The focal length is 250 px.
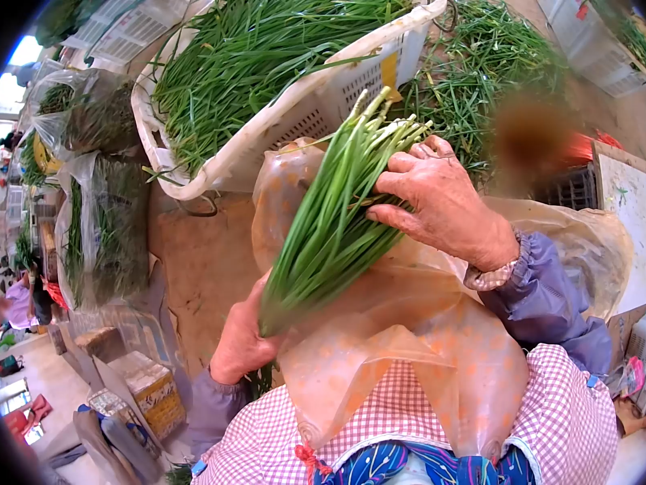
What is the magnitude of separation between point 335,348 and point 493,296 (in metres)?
0.16

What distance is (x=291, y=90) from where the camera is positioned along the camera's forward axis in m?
0.33

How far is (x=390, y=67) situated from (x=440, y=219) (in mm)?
449

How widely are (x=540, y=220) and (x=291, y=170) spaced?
409mm

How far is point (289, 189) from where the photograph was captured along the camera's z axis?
10.86 inches

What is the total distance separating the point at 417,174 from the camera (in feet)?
0.63

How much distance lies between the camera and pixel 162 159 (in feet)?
1.36

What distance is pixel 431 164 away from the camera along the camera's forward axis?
19.1 centimetres

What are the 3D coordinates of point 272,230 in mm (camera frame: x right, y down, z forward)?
(-61, -14, 299)

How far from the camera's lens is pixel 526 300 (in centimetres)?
16.3

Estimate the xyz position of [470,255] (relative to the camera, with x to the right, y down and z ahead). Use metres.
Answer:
(0.127, 0.011, 0.187)

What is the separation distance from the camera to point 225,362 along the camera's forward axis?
0.842 ft

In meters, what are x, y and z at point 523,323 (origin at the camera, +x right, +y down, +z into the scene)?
(0.201, 0.082, 0.178)

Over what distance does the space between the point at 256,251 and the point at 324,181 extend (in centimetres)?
14.9

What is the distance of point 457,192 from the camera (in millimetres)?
184

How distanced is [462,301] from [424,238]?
97 mm

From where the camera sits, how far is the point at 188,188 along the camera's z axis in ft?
1.25
